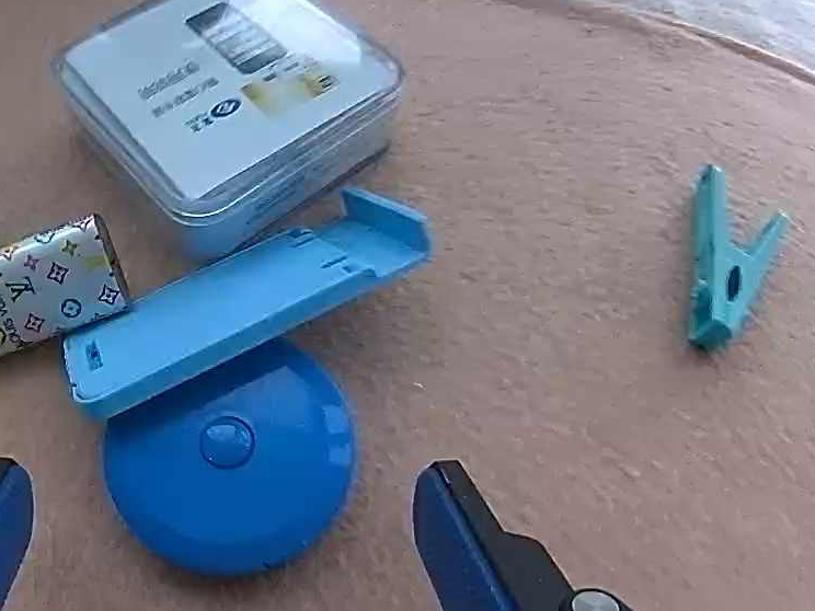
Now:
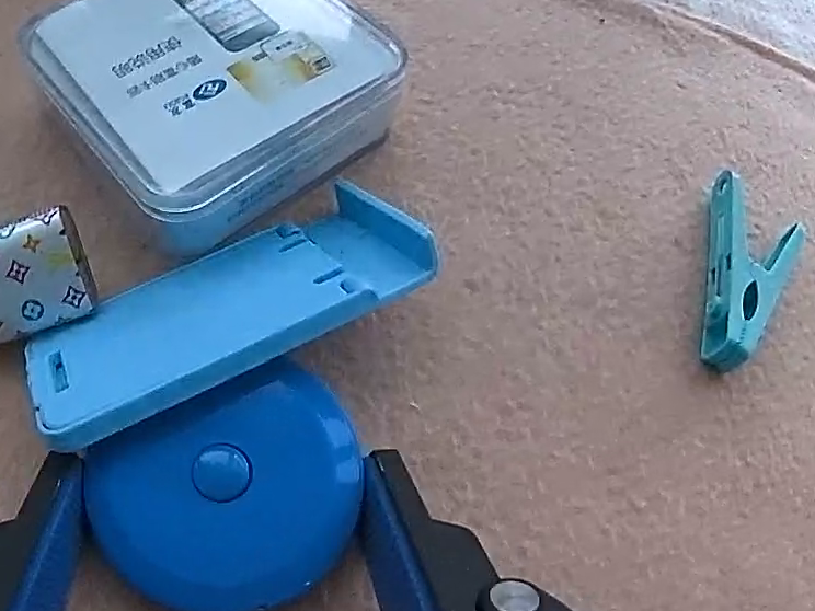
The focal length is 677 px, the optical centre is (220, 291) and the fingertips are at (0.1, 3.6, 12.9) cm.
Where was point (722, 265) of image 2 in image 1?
[706, 252]
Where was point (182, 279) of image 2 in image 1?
[205, 277]
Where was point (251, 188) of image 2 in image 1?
[266, 195]
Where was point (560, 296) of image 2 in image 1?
[551, 284]
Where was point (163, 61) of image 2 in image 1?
[183, 84]
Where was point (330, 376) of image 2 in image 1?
[341, 361]
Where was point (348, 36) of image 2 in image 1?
[350, 57]
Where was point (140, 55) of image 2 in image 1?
[162, 79]
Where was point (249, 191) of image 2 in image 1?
[264, 197]
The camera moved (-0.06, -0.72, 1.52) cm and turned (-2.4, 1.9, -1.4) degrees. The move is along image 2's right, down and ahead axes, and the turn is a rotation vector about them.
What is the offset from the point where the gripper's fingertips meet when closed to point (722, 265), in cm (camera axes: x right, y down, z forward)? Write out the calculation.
Match in image 1: (706, 252)
Lens distortion: too large to triangulate
Depth by eye: about 13.3 cm
Right of the camera: about 12.4 cm
Down from the camera: about -0.6 cm
Offset = (right, down, depth) - fingertips = (12.4, -0.6, 13.3) - (0.1, 3.6, 12.9) = (12.3, -4.2, 0.4) cm
Between the fingers? no
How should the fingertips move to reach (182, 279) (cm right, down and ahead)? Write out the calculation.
Match in image 1: (205, 277)
Lens distortion: small
With the camera's turn undone = (205, 277) rotated by (2.4, -1.9, 1.4) degrees = (183, 248)
Disparity in y = 248 - 279 = -31 px
Pixels from centre = 248 - 291 = -43 px
Depth = (focal length * move down - pixels from centre * move ahead) / disparity = (677 * (-0.72) - (-43) * 1.52) / (-31) = (-487.44 - (-65.36)) / (-31) = -422.08 / (-31) = 13.6 cm
Right of the camera = (x - centre x) * depth / focal length = (182 - 220) * 13.6 / 677 = -0.8 cm
Down from the camera = (y - centre y) * depth / focal length = (279 - 291) * 13.6 / 677 = -0.2 cm
Offset = (right, down, depth) - fingertips = (-0.8, -0.2, 13.6) - (0.1, 3.6, 12.9) = (-0.9, -3.8, 0.7) cm
Between the fingers? no
